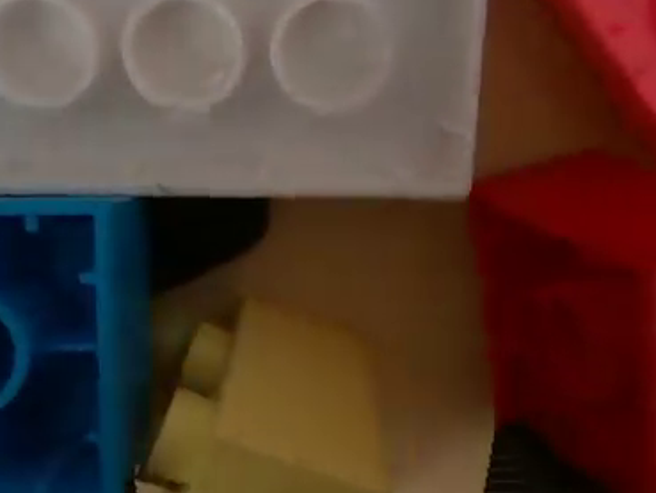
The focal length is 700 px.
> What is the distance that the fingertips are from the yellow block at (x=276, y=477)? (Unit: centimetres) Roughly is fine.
Around 3 centimetres.
